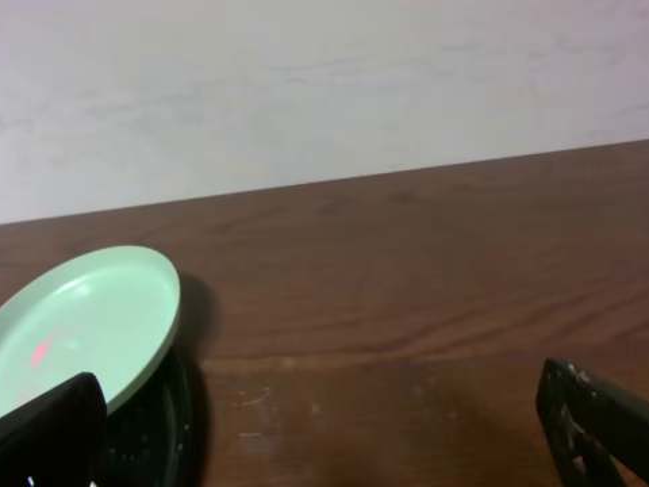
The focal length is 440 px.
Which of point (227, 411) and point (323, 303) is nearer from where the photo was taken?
point (227, 411)

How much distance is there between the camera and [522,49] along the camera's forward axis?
0.55 metres

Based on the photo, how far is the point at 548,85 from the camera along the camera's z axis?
57.1 cm

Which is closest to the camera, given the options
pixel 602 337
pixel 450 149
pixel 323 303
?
pixel 602 337

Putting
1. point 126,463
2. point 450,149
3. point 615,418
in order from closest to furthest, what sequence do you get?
point 615,418, point 126,463, point 450,149

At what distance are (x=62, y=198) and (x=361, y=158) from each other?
432mm

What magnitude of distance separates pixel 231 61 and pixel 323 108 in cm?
12.9

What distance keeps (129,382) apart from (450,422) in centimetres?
20.8

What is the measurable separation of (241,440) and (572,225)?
378 mm

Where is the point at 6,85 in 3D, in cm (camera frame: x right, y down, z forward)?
(-40.4, -20.0, 53.6)

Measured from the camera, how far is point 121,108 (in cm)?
55.7

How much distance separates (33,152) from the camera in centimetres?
58.0

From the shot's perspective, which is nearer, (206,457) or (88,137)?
(206,457)

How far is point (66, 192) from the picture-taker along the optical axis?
611mm

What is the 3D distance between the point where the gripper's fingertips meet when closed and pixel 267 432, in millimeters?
210

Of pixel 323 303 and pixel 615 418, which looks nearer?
pixel 615 418

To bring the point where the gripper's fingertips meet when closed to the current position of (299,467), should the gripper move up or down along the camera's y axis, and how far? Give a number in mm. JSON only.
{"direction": "down", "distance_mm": 98}

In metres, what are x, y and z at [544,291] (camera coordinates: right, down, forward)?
(0.182, 0.040, 0.370)

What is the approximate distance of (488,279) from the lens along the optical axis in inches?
15.47

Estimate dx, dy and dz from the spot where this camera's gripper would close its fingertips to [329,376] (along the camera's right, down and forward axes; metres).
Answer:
(0.007, 0.062, 0.223)

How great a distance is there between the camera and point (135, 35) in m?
0.52

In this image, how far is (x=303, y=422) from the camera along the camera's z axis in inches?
11.26

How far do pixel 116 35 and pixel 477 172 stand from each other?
19.09 inches

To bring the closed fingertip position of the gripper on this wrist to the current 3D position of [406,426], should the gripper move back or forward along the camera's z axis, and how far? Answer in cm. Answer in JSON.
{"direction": "forward", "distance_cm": 18.1}

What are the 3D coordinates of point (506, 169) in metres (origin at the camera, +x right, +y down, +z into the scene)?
(0.239, -0.097, 0.585)

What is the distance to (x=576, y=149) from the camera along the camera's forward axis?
2.011 ft

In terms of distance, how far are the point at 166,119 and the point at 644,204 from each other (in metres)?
0.56
